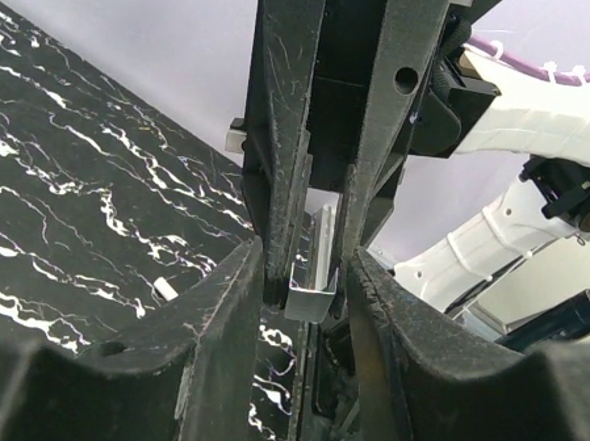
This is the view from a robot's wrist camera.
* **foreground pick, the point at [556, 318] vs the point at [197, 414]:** point at [197, 414]
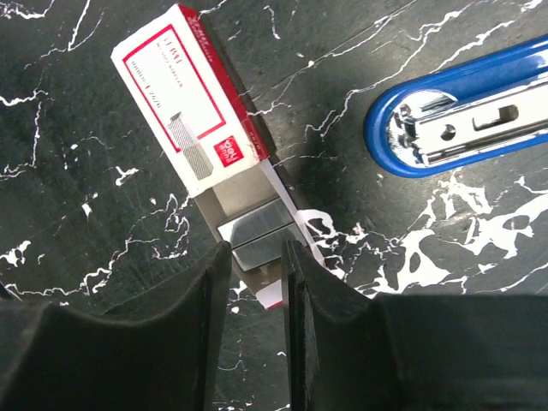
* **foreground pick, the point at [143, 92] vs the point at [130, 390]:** point at [130, 390]
